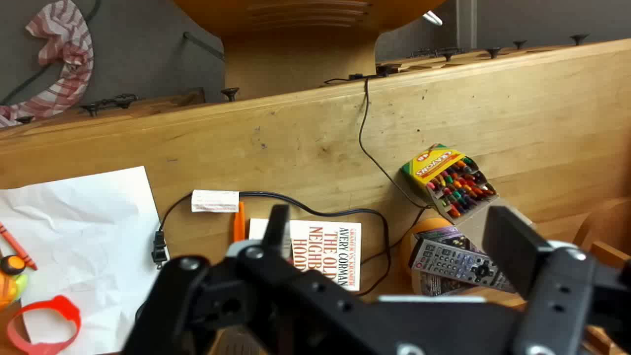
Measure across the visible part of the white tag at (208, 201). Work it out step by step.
True size ≈ 6.7 cm
Opposite edges: (191, 201), (238, 201)
Size in pixels = 238 - 191 = 47 px
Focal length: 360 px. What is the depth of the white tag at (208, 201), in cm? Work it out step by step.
Distance from the camera = focal length · true size / size in pixels = 360 · 6.7 / 47 = 51.3 cm
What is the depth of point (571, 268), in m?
0.106
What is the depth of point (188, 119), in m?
0.504
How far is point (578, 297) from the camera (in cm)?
8.8
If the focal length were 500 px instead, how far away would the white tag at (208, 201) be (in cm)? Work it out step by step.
Distance from the camera = focal length · true size / size in pixels = 500 · 6.7 / 47 = 71.3 cm
